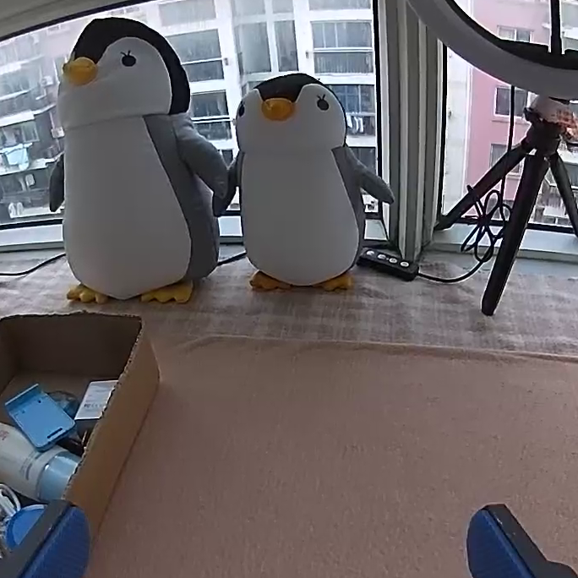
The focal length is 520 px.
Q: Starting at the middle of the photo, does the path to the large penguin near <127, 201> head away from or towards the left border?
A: towards
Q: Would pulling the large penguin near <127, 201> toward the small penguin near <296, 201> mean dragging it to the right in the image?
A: yes
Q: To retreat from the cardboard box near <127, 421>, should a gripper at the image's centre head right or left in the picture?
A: right
